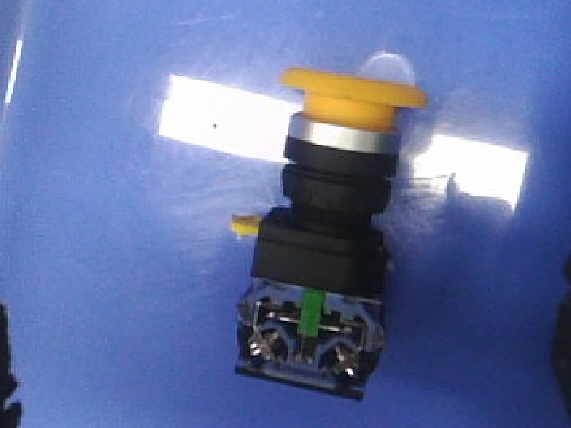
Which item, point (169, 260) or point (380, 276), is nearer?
point (380, 276)

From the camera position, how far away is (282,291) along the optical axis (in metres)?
0.196

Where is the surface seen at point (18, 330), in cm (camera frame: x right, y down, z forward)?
(-7.9, 3.4, 23.4)

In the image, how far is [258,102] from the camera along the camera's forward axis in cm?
22.0

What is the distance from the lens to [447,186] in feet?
0.706

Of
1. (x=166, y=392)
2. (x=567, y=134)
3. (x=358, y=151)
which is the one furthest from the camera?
(x=166, y=392)

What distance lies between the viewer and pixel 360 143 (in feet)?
0.615

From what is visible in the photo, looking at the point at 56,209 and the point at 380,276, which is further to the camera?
the point at 56,209

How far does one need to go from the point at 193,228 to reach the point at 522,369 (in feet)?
0.323

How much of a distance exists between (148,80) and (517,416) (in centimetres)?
13.8

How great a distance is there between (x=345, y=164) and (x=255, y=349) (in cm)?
5.2

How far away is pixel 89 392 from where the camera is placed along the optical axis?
0.232 metres

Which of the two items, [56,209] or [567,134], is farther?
[56,209]

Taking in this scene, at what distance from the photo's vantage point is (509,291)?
215 millimetres

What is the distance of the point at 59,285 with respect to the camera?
0.231 m

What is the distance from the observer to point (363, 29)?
0.214 m

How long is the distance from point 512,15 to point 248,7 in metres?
0.073

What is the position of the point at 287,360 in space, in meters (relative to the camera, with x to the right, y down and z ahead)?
(0.000, 0.036, 0.198)

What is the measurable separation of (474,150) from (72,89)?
0.382 feet

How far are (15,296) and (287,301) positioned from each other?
0.288 feet

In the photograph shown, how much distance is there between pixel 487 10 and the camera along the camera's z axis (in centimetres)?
21.0

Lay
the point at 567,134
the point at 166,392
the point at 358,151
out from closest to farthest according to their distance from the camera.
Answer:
1. the point at 358,151
2. the point at 567,134
3. the point at 166,392

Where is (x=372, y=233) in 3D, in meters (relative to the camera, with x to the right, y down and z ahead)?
(0.022, 0.005, 0.197)
